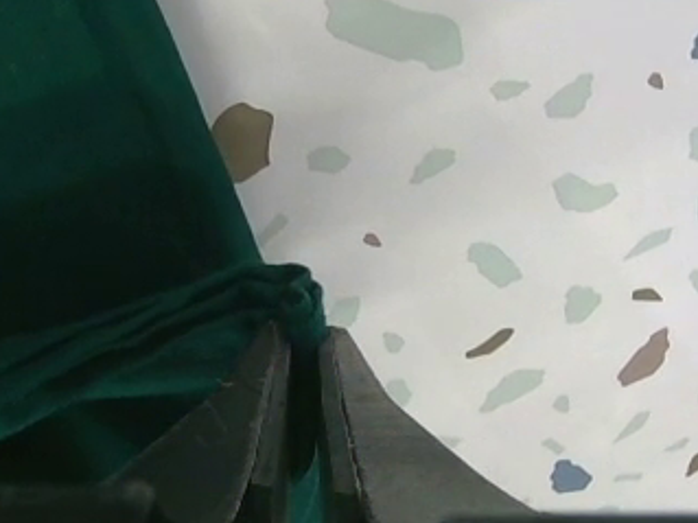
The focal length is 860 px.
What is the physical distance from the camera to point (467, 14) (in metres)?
0.171

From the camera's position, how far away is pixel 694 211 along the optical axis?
223 mm

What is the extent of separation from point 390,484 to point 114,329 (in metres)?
0.105

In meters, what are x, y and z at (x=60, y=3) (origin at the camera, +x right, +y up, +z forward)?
(-0.050, 0.045, 0.146)

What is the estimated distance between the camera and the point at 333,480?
8.4 cm

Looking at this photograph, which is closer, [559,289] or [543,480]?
[559,289]

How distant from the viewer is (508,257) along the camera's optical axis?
0.217 meters

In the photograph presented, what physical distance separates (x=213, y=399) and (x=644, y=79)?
133mm

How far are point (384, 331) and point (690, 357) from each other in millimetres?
102

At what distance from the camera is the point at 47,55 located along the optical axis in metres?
0.151

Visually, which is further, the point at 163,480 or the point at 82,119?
the point at 82,119

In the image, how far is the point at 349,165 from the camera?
187 millimetres

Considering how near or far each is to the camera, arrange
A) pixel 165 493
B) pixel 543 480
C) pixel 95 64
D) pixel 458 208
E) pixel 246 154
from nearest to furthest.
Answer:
pixel 165 493
pixel 95 64
pixel 246 154
pixel 458 208
pixel 543 480

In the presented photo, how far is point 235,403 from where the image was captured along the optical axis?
0.105m

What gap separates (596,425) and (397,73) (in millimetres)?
148

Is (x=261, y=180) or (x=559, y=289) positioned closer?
(x=261, y=180)

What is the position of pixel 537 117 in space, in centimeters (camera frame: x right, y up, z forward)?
(4.1, 3.2, 19.2)

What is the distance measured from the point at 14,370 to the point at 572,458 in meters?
0.181

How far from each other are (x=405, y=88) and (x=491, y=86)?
0.019 meters

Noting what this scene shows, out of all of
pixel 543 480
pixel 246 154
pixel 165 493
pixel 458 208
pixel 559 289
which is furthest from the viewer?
pixel 543 480

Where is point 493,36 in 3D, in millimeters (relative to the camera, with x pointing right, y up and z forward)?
(29, 46, 176)

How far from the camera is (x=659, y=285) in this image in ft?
0.781

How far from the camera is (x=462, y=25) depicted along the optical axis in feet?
0.566
